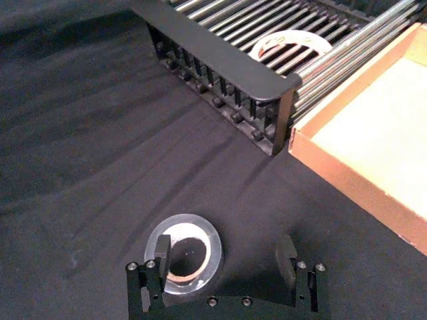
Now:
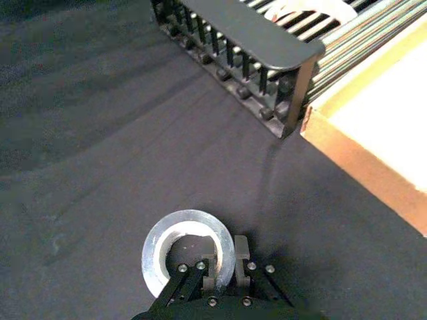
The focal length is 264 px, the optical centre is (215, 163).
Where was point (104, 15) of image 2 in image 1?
[109, 52]
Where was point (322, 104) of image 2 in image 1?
[304, 126]
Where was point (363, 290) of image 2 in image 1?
[348, 285]
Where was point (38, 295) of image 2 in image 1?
[60, 304]
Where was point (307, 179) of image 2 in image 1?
[295, 190]
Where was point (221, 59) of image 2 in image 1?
[215, 89]
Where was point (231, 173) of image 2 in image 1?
[229, 188]
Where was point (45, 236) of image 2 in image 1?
[64, 252]
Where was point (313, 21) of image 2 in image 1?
[295, 52]
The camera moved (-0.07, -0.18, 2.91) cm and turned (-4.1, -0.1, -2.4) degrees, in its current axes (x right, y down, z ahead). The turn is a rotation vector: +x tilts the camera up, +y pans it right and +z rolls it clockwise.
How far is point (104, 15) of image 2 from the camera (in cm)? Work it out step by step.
In image 1: (109, 52)
Lens distortion: small
With the camera's turn undone = (109, 52) rotated by (4.1, 0.1, 2.4) degrees = (111, 25)
Shift in y = 25 − 15 = 10 px
Pixels from centre = 25 − 163 = -138 px
Depth = (focal length × move down − pixels from centre × move ahead) ÷ shift = (264 × (-0.18) − (-138) × 2.91) ÷ 10 = (-47.52 − (-401.58)) ÷ 10 = 354.06 ÷ 10 = 35.4 cm
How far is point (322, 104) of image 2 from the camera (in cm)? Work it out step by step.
In image 1: (304, 126)
Lens distortion: small
With the camera's turn undone = (304, 126) rotated by (4.1, 0.1, 2.4) degrees = (307, 110)
Shift in x = 307 − 322 = -15 px
Pixels from centre = 307 − 215 = 92 px
Depth = (focal length × move right − pixels from centre × move ahead) ÷ shift = (264 × (-0.07) − 92 × 2.91) ÷ (-15) = (-18.48 − 267.72) ÷ (-15) = -286.2 ÷ (-15) = 19.1 cm
